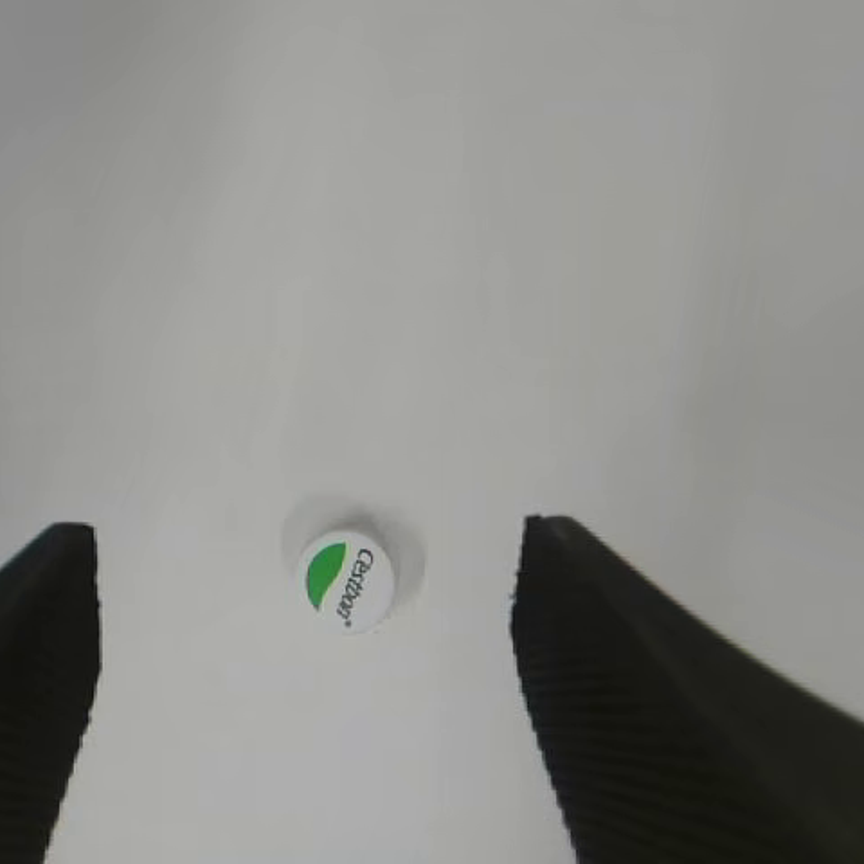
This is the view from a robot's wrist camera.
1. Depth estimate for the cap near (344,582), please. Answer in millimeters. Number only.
257
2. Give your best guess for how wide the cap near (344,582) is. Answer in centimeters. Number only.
2.7
